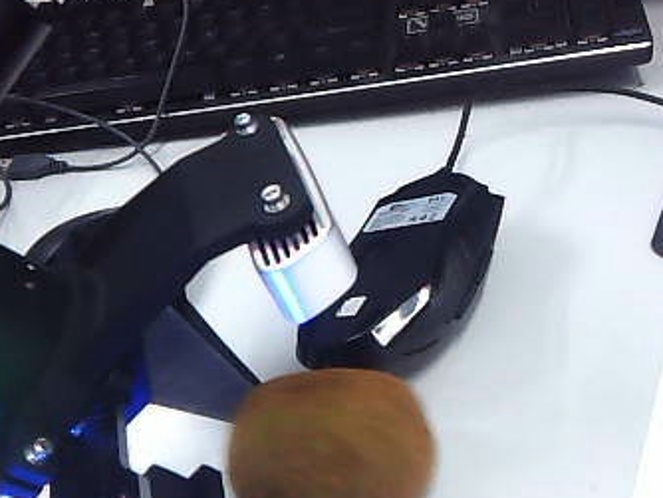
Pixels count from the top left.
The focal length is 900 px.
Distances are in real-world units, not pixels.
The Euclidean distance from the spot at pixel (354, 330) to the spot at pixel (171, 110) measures 24.7 cm.
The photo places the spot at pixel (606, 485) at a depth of 31.0 cm.
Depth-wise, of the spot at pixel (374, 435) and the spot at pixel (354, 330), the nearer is the spot at pixel (374, 435).
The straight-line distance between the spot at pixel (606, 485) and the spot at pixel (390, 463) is 8.1 cm.
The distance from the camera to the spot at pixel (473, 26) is 50.9 cm.
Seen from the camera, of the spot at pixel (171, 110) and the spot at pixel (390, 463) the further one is the spot at pixel (171, 110).
